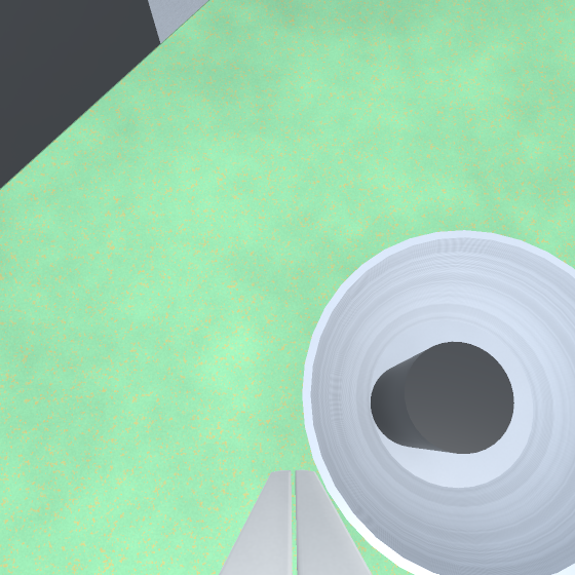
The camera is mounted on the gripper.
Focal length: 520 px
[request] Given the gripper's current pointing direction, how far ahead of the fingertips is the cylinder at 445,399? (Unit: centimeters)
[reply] About 4.5 centimeters, forward only.
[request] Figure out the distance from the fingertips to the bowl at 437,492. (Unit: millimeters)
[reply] The fingertips are 116 millimeters from the bowl at 437,492.
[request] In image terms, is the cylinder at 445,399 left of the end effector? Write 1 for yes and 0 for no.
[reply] 0
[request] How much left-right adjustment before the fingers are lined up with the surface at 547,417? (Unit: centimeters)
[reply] Maybe 10.5 centimeters right.
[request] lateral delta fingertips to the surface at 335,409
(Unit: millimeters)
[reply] For the surface at 335,409: 17 millimeters right.
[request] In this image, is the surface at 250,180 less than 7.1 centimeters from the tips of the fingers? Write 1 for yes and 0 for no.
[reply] 0
